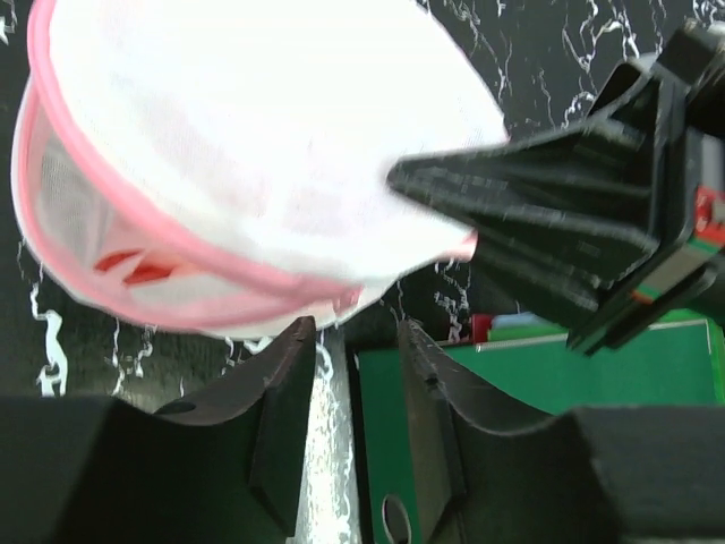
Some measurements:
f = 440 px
closer one (the surface at (95,286), the surface at (410,304))	The surface at (95,286).
straight-line distance the surface at (209,253) to the surface at (95,286)	5.6 cm.
Distance (the surface at (292,383), the surface at (394,69))	13.0 cm.
the surface at (292,383) camera range	10.8 cm.
farther one between the surface at (394,69) and the surface at (209,253)	The surface at (394,69).
range the surface at (684,166) to the surface at (603,362)	18.6 cm.
